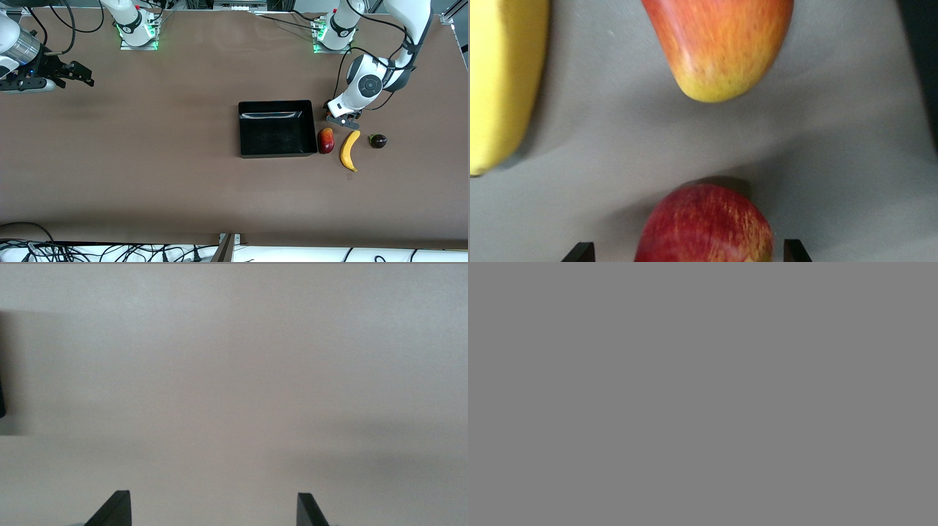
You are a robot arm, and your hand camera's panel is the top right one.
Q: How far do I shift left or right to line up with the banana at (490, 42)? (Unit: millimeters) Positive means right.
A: -84
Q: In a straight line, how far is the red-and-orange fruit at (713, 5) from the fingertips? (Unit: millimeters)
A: 118
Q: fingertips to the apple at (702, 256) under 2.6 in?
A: yes
